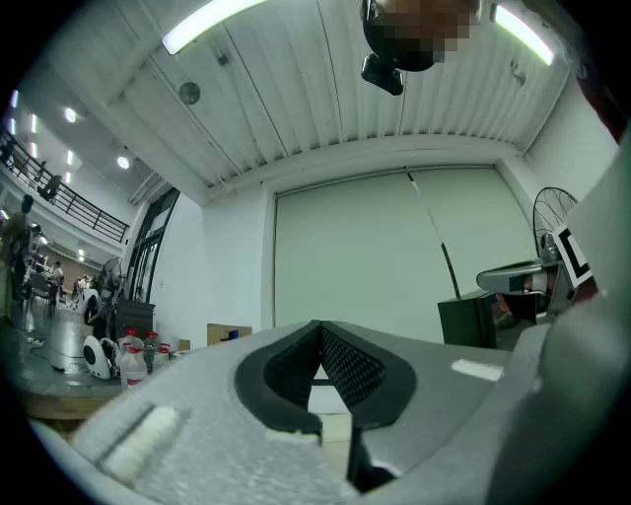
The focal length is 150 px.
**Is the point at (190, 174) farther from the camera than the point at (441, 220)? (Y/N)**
Y

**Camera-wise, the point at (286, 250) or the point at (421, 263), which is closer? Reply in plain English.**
When the point at (286, 250) and the point at (421, 263) are compared by distance to the camera, the closer is the point at (421, 263).

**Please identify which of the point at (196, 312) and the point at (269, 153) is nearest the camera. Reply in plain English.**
In this photo, of the point at (196, 312) and the point at (269, 153), the one closer to the camera is the point at (196, 312).

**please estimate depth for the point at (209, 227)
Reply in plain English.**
From the viewpoint of this photo, the point at (209, 227) is 1.69 m away.

